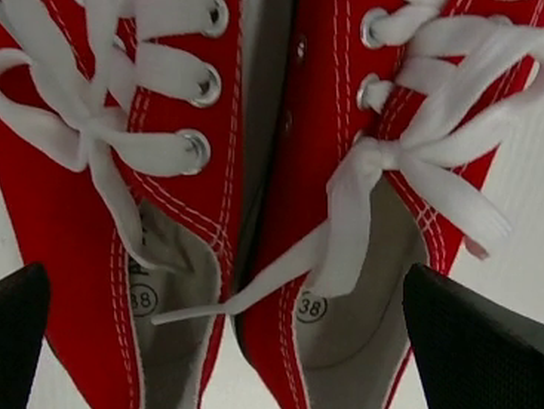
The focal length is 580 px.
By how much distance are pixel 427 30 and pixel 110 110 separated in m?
0.081

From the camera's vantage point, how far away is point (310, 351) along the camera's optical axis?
17.6 centimetres

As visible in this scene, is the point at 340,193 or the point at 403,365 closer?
the point at 340,193

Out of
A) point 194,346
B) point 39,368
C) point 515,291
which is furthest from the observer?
point 515,291

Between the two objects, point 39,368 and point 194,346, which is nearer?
point 194,346

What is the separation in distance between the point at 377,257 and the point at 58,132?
93 mm

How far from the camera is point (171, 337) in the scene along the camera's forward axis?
163mm

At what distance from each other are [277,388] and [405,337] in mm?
41

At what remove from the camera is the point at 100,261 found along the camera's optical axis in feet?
0.518

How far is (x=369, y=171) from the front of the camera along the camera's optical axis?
14.4 cm

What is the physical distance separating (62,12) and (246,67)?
65mm

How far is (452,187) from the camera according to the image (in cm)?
14.6

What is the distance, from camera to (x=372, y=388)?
175 mm

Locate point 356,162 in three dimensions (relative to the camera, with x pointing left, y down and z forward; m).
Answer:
(-0.021, -0.010, 0.145)

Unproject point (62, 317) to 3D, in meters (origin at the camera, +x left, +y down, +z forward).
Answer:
(0.062, 0.034, 0.168)

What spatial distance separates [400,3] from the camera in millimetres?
144

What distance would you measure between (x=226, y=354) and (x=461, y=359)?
5.35 inches

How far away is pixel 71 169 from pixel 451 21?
10.3cm

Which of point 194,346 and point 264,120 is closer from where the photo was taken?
point 194,346

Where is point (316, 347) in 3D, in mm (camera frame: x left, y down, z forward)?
(-13, 43, 176)

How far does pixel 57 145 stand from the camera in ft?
0.476

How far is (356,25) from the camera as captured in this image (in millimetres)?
143

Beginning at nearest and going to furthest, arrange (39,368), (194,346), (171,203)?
(171,203) → (194,346) → (39,368)
